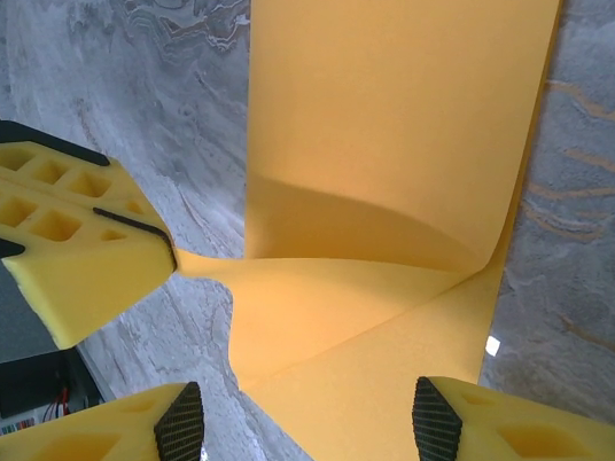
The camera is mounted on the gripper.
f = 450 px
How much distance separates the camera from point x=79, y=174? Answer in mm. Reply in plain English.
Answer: The camera sees point x=79, y=174 at a depth of 135 mm.
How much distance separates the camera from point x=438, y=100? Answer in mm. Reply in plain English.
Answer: The camera sees point x=438, y=100 at a depth of 101 mm.
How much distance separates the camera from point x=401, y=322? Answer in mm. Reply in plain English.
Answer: The camera sees point x=401, y=322 at a depth of 117 mm.
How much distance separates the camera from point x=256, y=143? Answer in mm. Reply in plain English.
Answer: The camera sees point x=256, y=143 at a depth of 158 mm.
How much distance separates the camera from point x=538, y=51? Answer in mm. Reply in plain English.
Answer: The camera sees point x=538, y=51 at a depth of 83 mm.
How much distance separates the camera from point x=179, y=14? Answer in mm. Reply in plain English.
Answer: The camera sees point x=179, y=14 at a depth of 190 mm.
